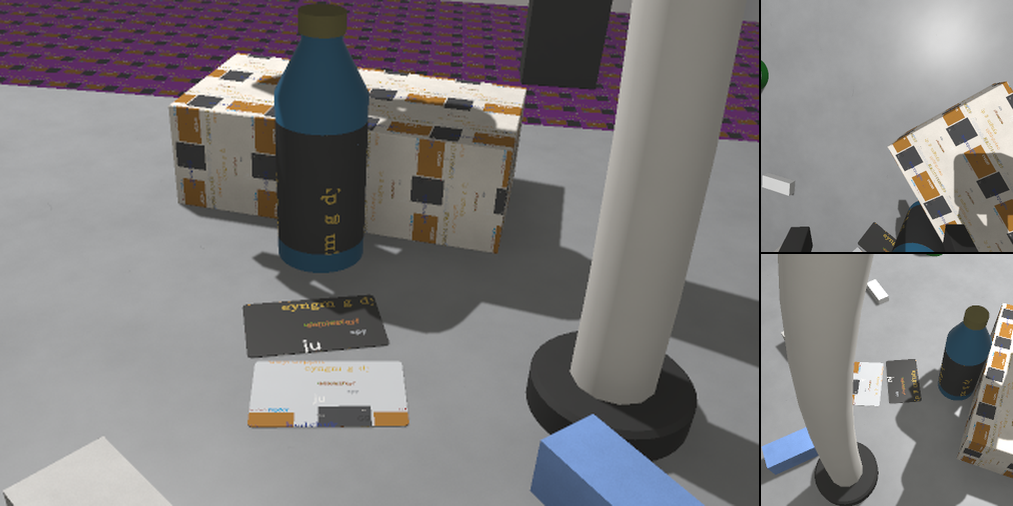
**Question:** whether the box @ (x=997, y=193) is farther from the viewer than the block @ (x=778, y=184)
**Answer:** No

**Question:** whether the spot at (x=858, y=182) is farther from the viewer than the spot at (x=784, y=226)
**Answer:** No

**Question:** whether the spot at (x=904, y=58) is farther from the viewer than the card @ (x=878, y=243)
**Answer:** No

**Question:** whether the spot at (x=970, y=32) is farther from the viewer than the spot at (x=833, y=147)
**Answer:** No

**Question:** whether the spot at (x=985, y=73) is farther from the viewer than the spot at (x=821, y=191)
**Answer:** No

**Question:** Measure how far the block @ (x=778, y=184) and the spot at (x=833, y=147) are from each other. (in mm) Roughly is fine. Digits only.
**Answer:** 122

